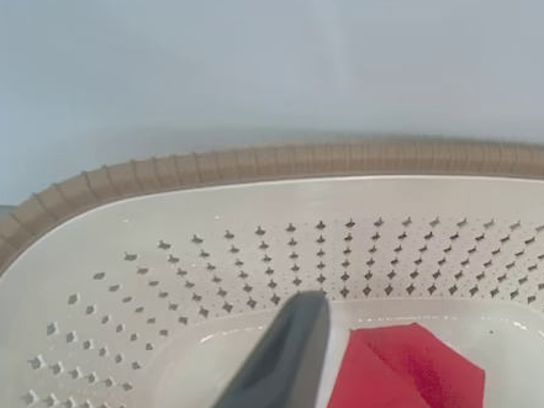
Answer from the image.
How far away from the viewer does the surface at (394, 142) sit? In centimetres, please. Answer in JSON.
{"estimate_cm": 23.3}
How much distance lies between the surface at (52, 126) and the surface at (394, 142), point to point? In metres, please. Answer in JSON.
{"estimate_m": 0.124}
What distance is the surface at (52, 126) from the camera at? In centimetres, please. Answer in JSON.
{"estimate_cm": 24.3}
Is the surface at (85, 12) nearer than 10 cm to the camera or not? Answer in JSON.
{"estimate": false}
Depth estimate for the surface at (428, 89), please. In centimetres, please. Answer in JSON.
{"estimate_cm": 19.2}
